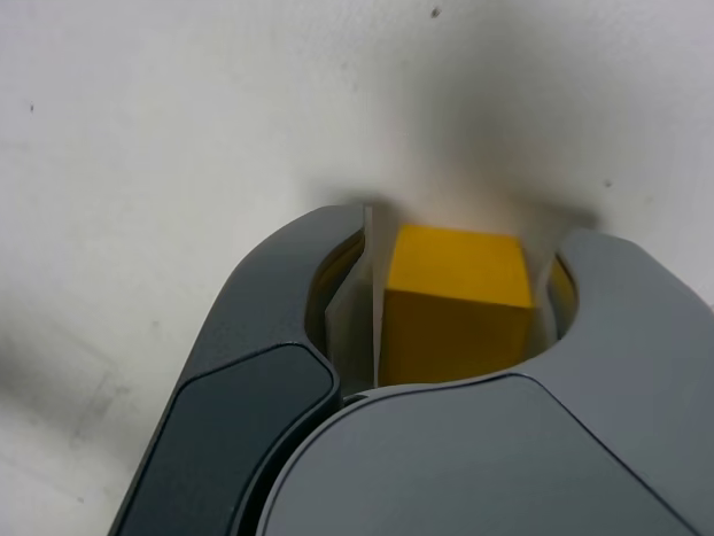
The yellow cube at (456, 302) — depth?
About 4.5 inches.
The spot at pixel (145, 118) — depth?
About 5.9 inches.
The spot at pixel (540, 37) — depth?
About 4.5 inches.
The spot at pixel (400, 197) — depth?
About 5.7 inches.
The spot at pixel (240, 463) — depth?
About 2.4 inches.
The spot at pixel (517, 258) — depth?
About 5.2 inches.
